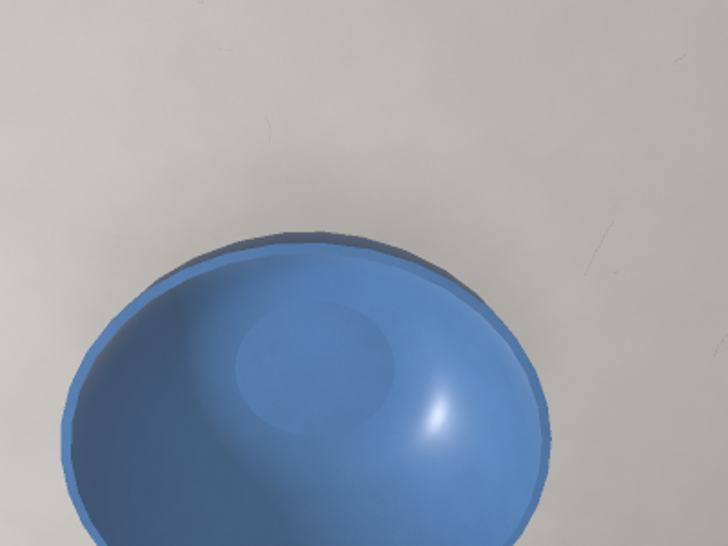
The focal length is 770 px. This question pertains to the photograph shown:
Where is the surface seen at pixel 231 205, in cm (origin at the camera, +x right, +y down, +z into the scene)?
(-4.5, -2.3, 26.1)

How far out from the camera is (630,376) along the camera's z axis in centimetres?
29.6

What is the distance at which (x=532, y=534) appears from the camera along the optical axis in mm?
329

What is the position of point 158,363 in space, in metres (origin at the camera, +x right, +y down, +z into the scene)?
(-0.070, 0.031, 0.266)

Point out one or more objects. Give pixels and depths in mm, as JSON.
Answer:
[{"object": "bowl", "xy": [305, 436], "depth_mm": 298}]

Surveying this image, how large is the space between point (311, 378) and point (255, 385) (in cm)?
2.1

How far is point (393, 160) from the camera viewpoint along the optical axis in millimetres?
256

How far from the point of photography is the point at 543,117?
25.1 cm

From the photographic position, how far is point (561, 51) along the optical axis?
0.242m

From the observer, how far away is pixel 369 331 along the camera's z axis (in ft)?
0.916

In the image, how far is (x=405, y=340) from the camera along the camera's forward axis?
28.0 centimetres

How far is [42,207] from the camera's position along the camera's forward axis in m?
0.260
